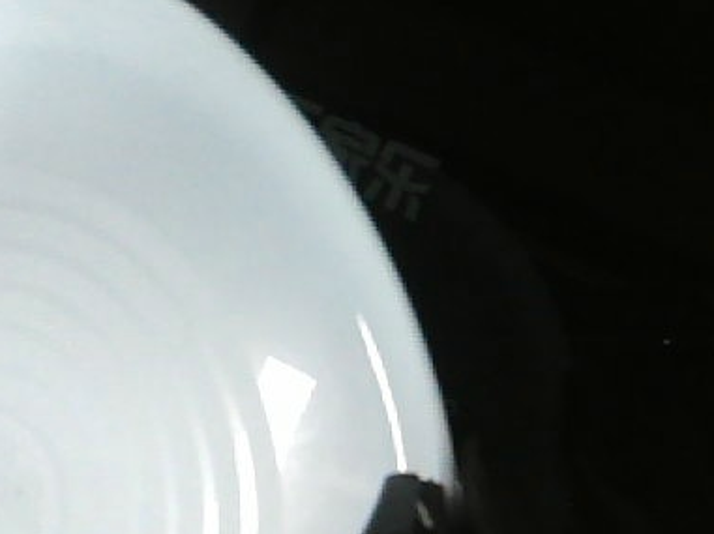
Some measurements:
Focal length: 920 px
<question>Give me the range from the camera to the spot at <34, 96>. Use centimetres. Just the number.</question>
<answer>14.4</answer>
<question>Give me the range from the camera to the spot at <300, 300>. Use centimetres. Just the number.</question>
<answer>13.4</answer>
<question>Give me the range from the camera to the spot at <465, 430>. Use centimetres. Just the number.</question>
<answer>19.8</answer>
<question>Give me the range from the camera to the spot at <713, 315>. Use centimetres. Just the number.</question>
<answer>18.6</answer>
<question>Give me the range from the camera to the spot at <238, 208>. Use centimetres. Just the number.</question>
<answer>13.6</answer>
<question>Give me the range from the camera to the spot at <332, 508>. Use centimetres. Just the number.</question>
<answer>13.5</answer>
